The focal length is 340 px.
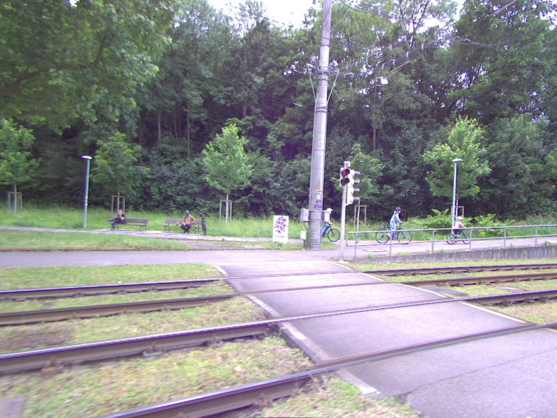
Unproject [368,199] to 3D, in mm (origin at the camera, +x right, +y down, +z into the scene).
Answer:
(7075, -717, 26727)

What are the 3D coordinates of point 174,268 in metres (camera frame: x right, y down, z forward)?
(-2.53, 1.38, 8.39)

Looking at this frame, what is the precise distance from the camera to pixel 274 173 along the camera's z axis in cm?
3484

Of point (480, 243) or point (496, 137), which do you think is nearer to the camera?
point (480, 243)

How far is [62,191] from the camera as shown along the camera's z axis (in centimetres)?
3215

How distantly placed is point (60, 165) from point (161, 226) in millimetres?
17320

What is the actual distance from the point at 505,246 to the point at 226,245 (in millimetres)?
11887

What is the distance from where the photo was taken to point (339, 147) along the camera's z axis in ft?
91.4

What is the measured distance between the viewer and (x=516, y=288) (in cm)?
722

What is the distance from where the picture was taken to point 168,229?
1858 centimetres

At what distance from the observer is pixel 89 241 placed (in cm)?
1154

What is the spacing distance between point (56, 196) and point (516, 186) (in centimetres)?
3719

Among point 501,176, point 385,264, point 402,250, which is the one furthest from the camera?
point 501,176

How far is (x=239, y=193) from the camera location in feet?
99.7

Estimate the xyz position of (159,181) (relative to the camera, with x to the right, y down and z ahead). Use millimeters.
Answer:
(-10899, -2412, 31749)

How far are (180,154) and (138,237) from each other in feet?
82.5

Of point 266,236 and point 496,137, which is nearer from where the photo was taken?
point 266,236

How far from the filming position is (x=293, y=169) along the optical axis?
30914mm

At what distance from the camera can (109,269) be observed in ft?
26.1

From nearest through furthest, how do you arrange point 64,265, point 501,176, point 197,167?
1. point 64,265
2. point 501,176
3. point 197,167

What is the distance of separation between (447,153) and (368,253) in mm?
11484

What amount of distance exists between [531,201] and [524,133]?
15.2 feet

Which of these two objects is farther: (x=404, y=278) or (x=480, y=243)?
(x=480, y=243)
